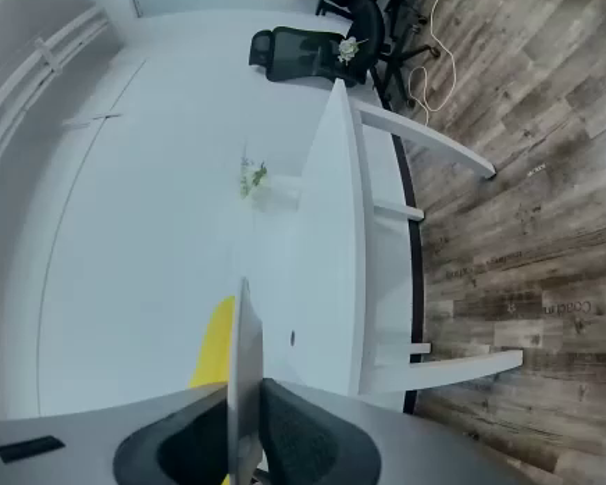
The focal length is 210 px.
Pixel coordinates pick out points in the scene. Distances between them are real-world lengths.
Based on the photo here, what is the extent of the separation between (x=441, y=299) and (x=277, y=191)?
1065 mm

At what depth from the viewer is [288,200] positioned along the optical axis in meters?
1.162

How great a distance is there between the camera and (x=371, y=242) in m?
0.450

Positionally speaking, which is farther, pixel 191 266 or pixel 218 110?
pixel 218 110

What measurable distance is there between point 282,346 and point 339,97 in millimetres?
993

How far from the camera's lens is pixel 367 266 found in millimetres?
420

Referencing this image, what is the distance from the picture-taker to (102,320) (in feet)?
2.251

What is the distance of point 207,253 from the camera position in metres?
0.950

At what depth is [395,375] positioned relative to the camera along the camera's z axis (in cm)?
38.8

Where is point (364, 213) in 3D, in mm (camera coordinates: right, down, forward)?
(133, -63, 463)

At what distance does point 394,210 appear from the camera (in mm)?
1270

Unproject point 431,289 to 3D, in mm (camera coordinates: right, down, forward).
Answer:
(742, 243, 1140)

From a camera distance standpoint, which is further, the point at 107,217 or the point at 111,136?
the point at 111,136

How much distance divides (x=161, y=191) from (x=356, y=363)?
1.207m

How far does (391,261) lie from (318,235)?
2.305 feet

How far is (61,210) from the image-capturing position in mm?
782
